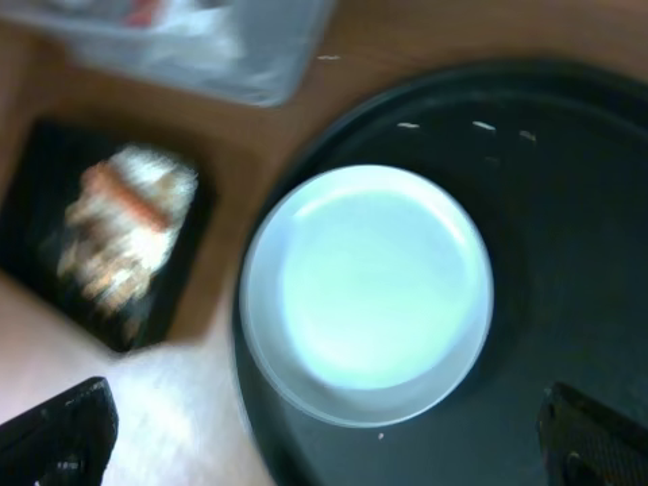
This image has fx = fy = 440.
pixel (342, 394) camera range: 32.8 cm
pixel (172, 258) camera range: 38.8 cm
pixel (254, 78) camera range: 41.1 cm
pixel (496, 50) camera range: 32.4 cm
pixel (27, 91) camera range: 58.2 cm
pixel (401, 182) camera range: 32.3 cm
